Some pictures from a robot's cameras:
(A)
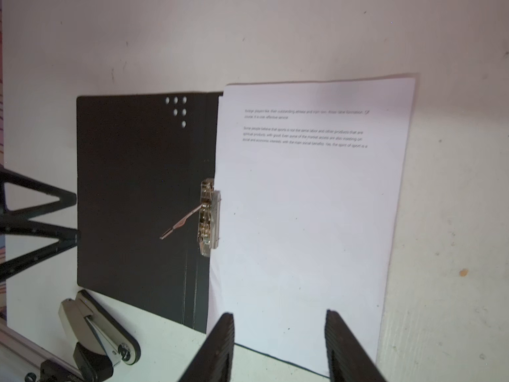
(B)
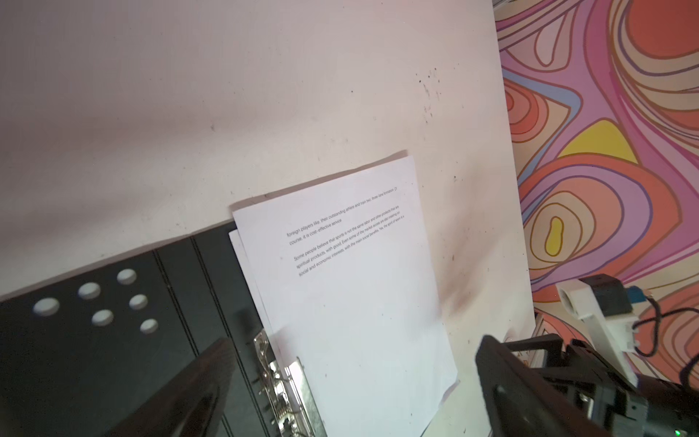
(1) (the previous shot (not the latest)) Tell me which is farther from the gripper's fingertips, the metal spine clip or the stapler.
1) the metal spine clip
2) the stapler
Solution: 2
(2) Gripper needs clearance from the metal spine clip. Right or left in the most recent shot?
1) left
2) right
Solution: 2
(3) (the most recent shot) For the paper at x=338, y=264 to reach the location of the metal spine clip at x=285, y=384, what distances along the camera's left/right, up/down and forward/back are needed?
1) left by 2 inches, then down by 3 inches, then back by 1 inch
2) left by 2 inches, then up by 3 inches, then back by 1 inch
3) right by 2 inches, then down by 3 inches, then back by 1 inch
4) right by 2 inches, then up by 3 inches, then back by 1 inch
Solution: 1
